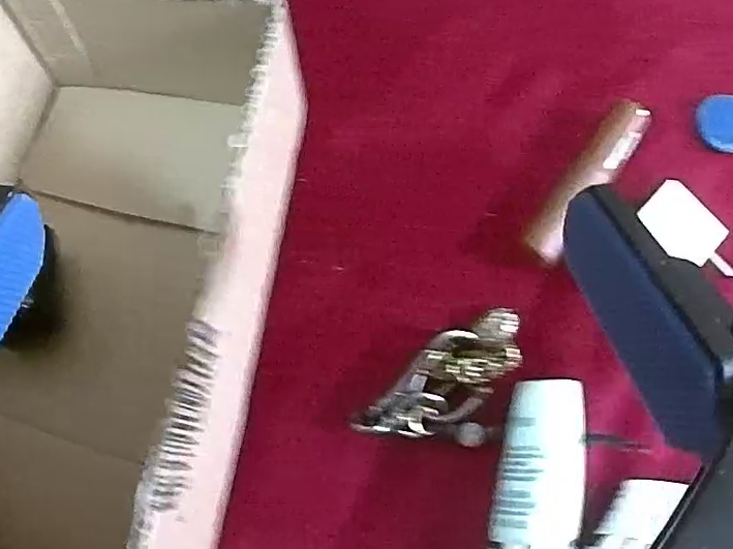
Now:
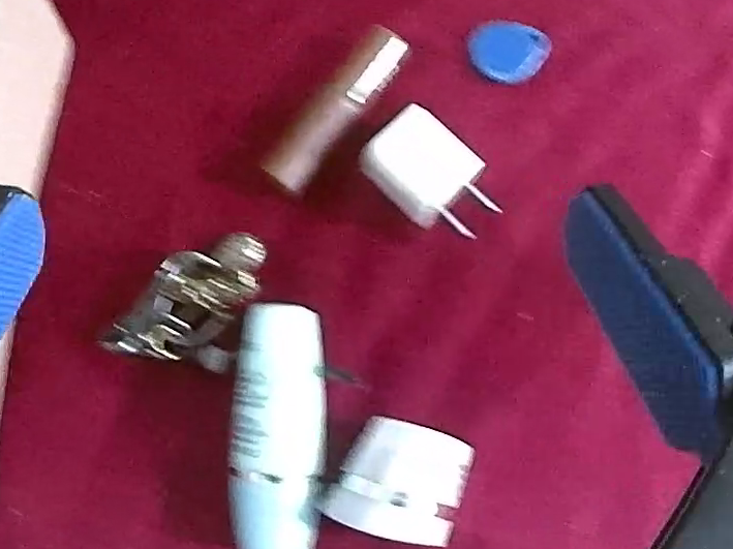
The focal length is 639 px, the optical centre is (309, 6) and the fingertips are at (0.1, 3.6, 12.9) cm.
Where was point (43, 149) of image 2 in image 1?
[280, 218]
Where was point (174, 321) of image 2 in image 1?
[431, 398]
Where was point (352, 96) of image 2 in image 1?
[606, 167]
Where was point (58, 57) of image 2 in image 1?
[295, 120]
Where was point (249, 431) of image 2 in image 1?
[515, 504]
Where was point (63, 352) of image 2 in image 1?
[308, 434]
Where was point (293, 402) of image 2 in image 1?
[562, 474]
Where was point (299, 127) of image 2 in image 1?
[557, 199]
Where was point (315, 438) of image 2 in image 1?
[579, 505]
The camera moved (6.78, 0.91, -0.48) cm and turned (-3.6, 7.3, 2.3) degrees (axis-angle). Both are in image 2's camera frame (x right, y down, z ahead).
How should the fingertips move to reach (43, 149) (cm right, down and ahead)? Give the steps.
Match in image 1: (280, 218)
Lens distortion: too large to triangulate
Depth ~ 23.0 cm
Right of the camera ~ -10.4 cm
Down from the camera ~ 5.6 cm
From the fingertips = (right, down, depth) - fingertips = (-10.4, 5.6, 23.0) - (0.1, 3.6, 12.9) = (-10.5, 2.0, 10.1) cm
Would closing now pinch that exact spot? no
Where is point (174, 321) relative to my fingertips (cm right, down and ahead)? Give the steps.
Match in image 1: (431, 398)
Lens distortion: too large to triangulate
Depth ~ 19.4 cm
Right of the camera ~ -4.6 cm
Down from the camera ~ 10.6 cm
From the fingertips = (right, down, depth) - fingertips = (-4.6, 10.6, 19.4) - (0.1, 3.6, 12.9) = (-4.7, 7.0, 6.5) cm
Would closing now pinch that exact spot? no
